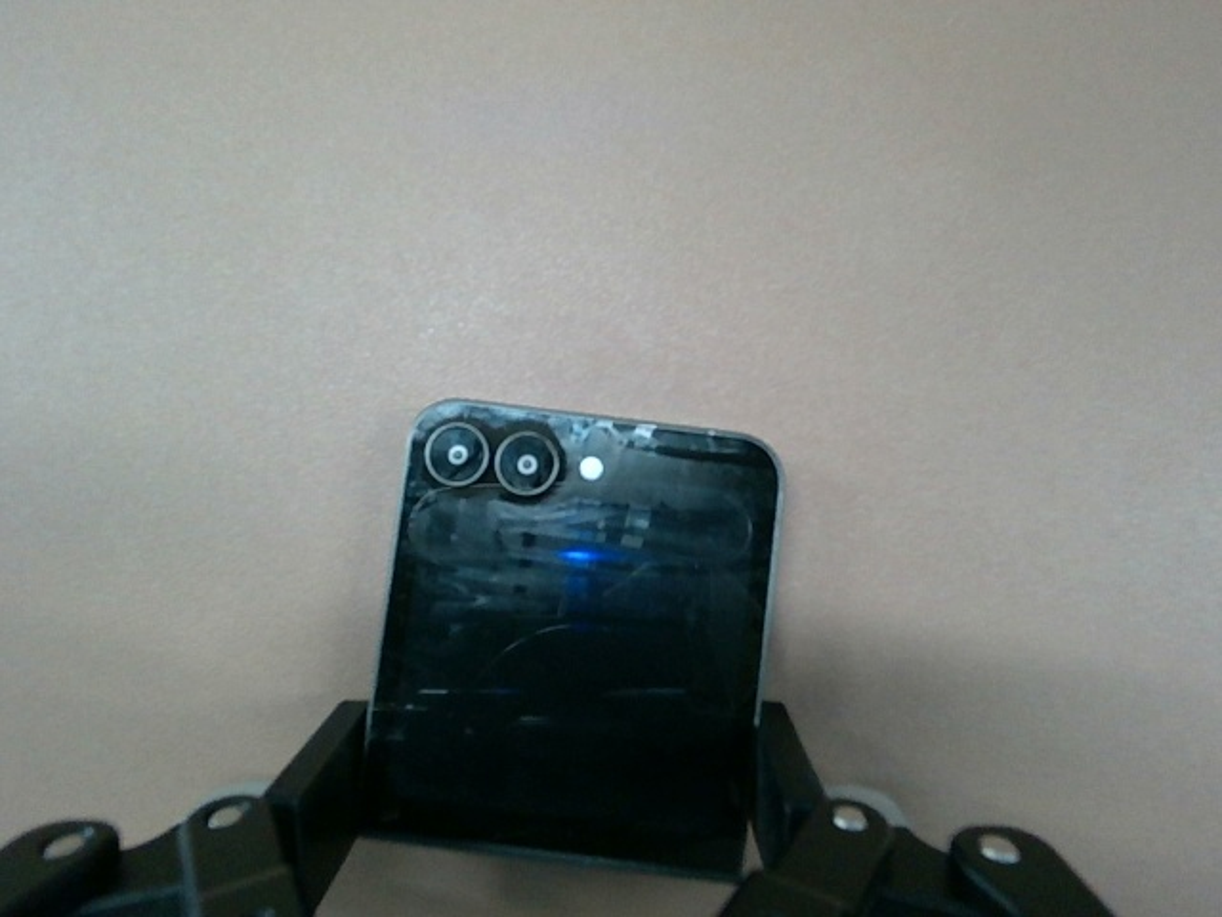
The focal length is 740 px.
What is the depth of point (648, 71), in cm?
16.2
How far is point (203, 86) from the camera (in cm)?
16.4
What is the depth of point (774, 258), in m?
0.16
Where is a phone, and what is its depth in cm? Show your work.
Pixel: (566, 705)
Opposite edges: (547, 852), (603, 420)
Size in the image = sqrt((603 - 547)^2 + (852 - 420)^2) = 436 px
Physical size: about 8.0 cm
Depth = focal length * physical size / size in the image = 740 * 8.0 / 436 = 13.6 cm
